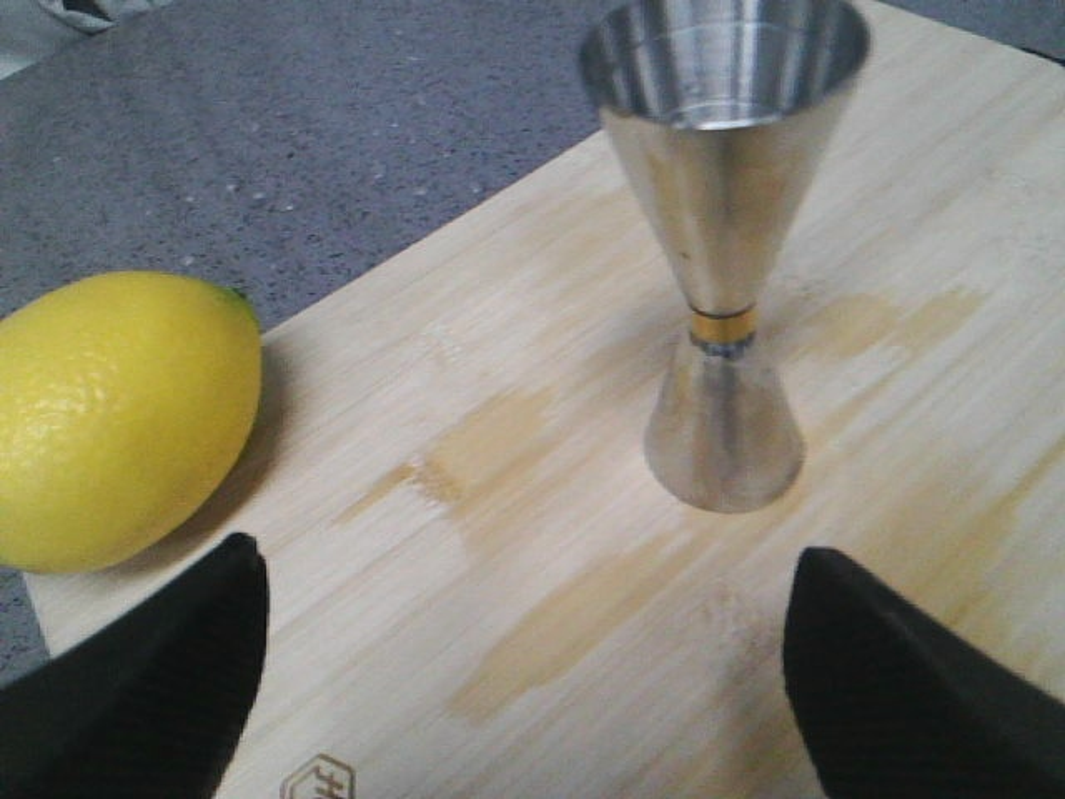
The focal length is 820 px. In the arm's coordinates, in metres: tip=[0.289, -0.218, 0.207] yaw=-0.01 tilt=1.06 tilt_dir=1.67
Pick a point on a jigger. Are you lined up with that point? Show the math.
Jigger: pixel (719, 95)
Spot straight below the gripper: (587, 754)
Error right in the picture: about 0.037 m
Error up in the picture: about 0.085 m
Picture right, in the arm's axes = (cos(yaw), sin(yaw)) = (cos(-0.01), sin(-0.01)) = (1.000, -0.010)
Picture up, in the arm's axes = (-sin(yaw), cos(yaw)) = (0.010, 1.000)
Move = error right * picture right + error up * picture up = 0.037 * (1.000, -0.010) + 0.085 * (0.010, 1.000) = (0.038, 0.085) m
Target = tip + move = (0.289, -0.218) + (0.038, 0.085) = (0.327, -0.133) m
Length of the move = sqrt(0.038^2 + 0.085^2) = 0.093 m
Lined up (within 0.02 m)? 0.093 >= 0.02, so no
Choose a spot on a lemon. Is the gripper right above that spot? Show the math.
Lemon: pixel (130, 370)
Spot straight below the gripper: (587, 754)
Error right in the picture: about -0.097 m
Error up in the picture: about 0.071 m
Picture right, in the arm's axes = (cos(yaw), sin(yaw)) = (cos(-0.01), sin(-0.01)) = (1.000, -0.010)
Picture up, in the arm's axes = (-sin(yaw), cos(yaw)) = (0.010, 1.000)
Move = error right * picture right + error up * picture up = -0.097 * (1.000, -0.010) + 0.071 * (0.010, 1.000) = (-0.096, 0.072) m
Target = tip + move = (0.289, -0.218) + (-0.096, 0.072) = (0.193, -0.146) m
Length of the move = sqrt((-0.096)^2 + 0.072^2) = 0.120 m
Lined up (within 0.02 m)? 0.120 >= 0.02, so no
